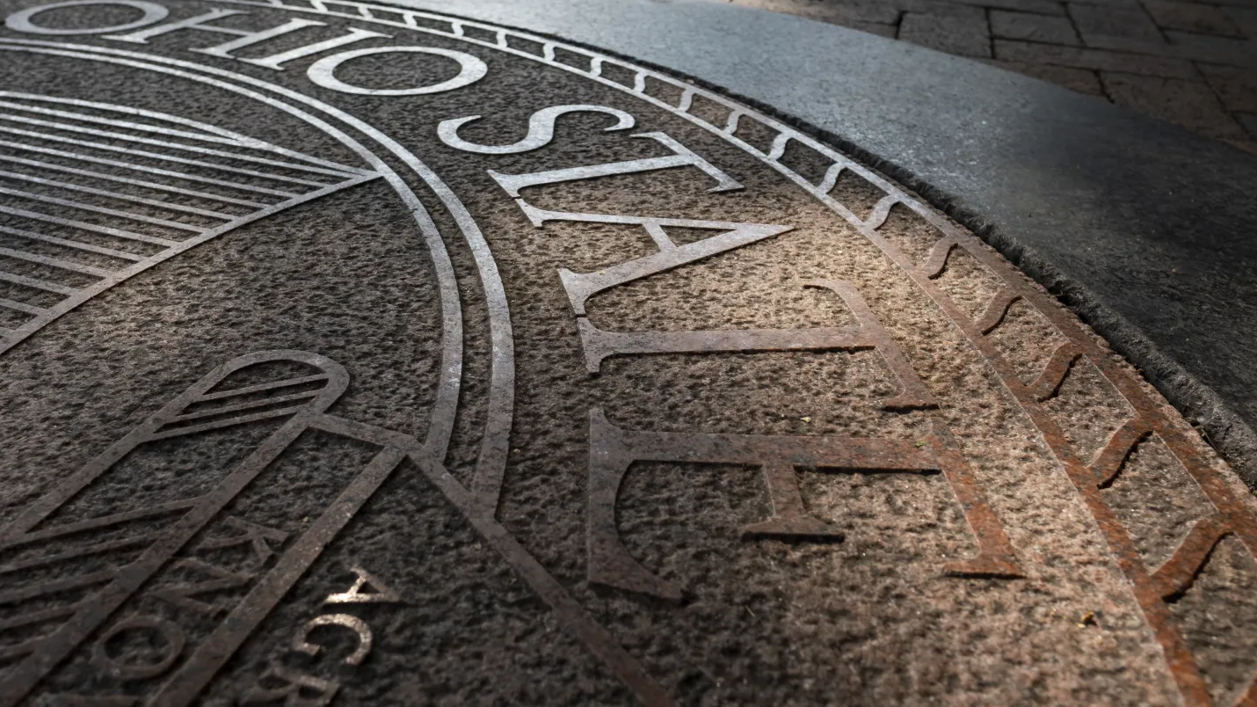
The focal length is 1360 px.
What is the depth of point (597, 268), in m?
0.86
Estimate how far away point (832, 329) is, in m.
0.80
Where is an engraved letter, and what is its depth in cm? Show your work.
Pixel: (779, 491)
Edge pixels: (588, 486), (982, 495)
Size in pixels = √((982 − 588)² + (495 − 486)²) = 394 px
Real size ≈ 20.0 cm
Depth = focal length × real size ÷ size in pixels = 1360 × 20.0 ÷ 394 = 69.0 cm
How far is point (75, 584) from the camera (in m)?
0.61
